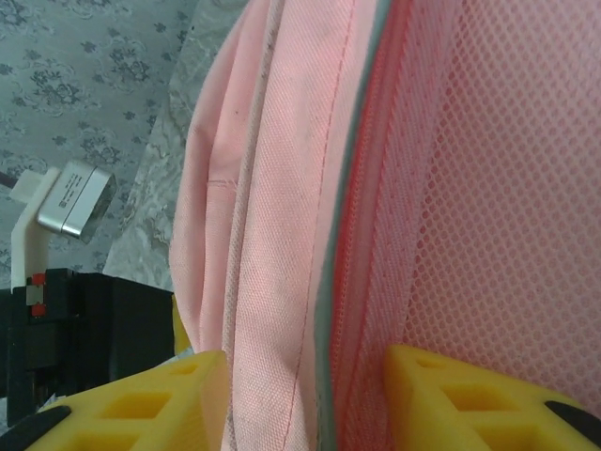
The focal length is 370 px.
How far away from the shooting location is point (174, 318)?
211mm

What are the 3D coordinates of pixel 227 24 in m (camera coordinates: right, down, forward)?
(-0.070, -0.190, 0.343)

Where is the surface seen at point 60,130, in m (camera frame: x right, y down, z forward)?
(-0.290, -0.115, 0.436)

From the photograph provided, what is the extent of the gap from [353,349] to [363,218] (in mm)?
34

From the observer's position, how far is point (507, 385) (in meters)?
0.068

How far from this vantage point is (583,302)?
80 millimetres

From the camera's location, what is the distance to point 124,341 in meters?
0.196

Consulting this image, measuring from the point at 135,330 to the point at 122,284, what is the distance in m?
0.026

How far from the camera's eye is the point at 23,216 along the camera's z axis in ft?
0.620

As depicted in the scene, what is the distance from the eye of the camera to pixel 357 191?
0.099 meters

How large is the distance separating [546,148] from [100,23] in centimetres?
48.5

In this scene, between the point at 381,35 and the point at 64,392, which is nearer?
the point at 381,35

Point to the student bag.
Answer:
(282, 235)

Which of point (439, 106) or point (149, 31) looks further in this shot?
point (149, 31)

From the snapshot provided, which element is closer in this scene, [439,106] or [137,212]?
[439,106]

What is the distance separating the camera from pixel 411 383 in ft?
0.232

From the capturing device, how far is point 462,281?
96mm

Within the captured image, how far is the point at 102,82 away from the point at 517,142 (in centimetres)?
48.2
